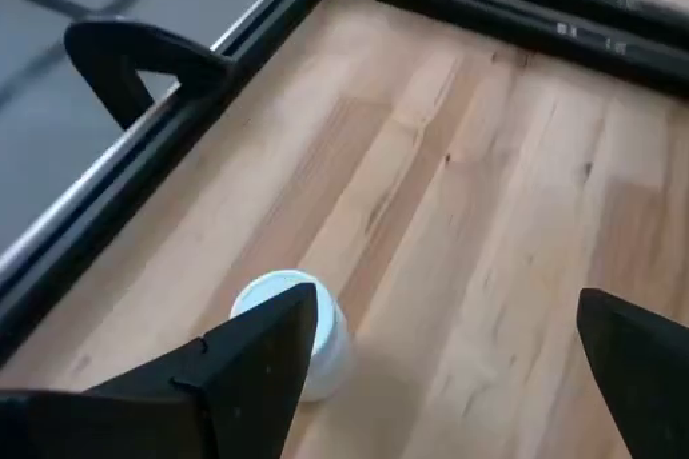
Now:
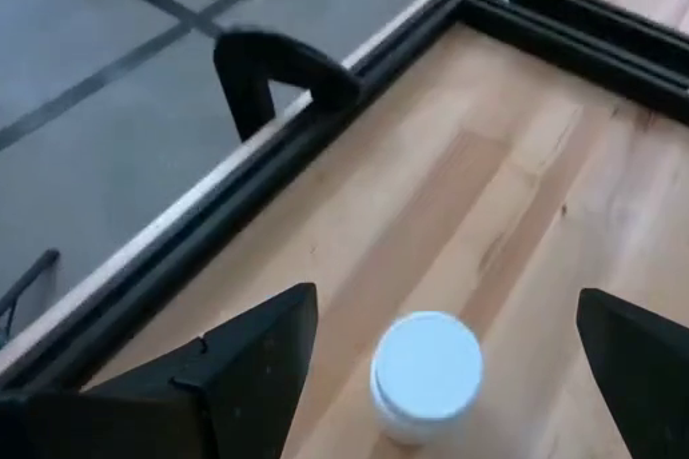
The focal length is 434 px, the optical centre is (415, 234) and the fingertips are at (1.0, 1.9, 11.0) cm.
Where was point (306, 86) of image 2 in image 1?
[172, 72]
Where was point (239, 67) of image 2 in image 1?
[100, 61]
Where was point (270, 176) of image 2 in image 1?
[144, 166]
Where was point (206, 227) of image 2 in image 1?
[86, 222]
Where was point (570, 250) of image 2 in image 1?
[456, 196]
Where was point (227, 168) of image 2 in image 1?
[101, 163]
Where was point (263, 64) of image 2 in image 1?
[125, 55]
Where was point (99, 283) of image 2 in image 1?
out of view
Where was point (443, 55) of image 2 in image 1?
[321, 21]
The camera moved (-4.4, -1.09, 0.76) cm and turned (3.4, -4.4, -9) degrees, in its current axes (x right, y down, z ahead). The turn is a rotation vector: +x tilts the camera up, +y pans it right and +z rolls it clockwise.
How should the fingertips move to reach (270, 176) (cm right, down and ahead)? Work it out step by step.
In image 1: (144, 166)
Lens distortion: small
Without the rotation = (144, 166) rotated by (-3.4, 4.4, 9) degrees = (202, 158)
Disparity in x = 202 - 270 = -68 px
Pixels from centre = 202 - 415 = -213 px
Depth = (focal length * move right - pixels from centre * move ahead) / disparity = (434 * (-4.4) - (-213) * 0.76) / (-68) = (-1909.6 - (-161.88)) / (-68) = -1747.72 / (-68) = 25.7 cm
Right of the camera = (x - centre x) * depth / focal length = (270 - 415) * 25.7 / 434 = -8.6 cm
Down from the camera = (y - centre y) * depth / focal length = (176 - 234) * 25.7 / 434 = -3.4 cm
From the fingertips = (right, down, depth) - fingertips = (-8.6, -3.4, 25.7) - (1.0, 1.9, 11.0) = (-9.6, -5.3, 14.7) cm
Between the fingers? no
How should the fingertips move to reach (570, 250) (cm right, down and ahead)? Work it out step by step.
In image 1: (456, 196)
Lens distortion: small
Without the rotation = (456, 196) rotated by (-3.4, 4.4, 9) degrees = (493, 231)
Disparity in x = 493 - 570 = -77 px
Pixels from centre = 493 - 415 = 78 px
Depth = (focal length * move right - pixels from centre * move ahead) / disparity = (434 * (-4.4) - 78 * 0.76) / (-77) = (-1909.6 - 59.28) / (-77) = -1968.88 / (-77) = 25.6 cm
Right of the camera = (x - centre x) * depth / focal length = (570 - 415) * 25.6 / 434 = 9.1 cm
Down from the camera = (y - centre y) * depth / focal length = (250 - 234) * 25.6 / 434 = 0.9 cm
From the fingertips = (right, down, depth) - fingertips = (9.1, 0.9, 25.6) - (1.0, 1.9, 11.0) = (8.1, -1.0, 14.6) cm
Between the fingers? no
